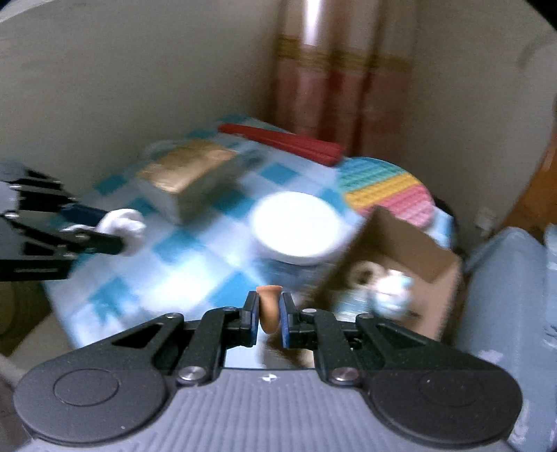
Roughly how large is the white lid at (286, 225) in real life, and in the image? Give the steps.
Real size ≈ 9.6 cm
Edge pixels: (250, 220), (341, 235)
Size in pixels = sqrt((341 - 250)^2 + (235 - 220)^2) = 92 px
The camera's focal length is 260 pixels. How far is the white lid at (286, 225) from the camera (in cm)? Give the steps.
Depth = focal length * real size / size in pixels = 260 * 9.6 / 92 = 27.1 cm
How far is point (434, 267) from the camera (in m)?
0.289
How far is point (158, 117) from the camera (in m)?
0.435
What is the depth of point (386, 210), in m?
0.296
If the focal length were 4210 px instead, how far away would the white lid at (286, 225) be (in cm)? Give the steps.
Depth = focal length * real size / size in pixels = 4210 * 9.6 / 92 = 439.3 cm
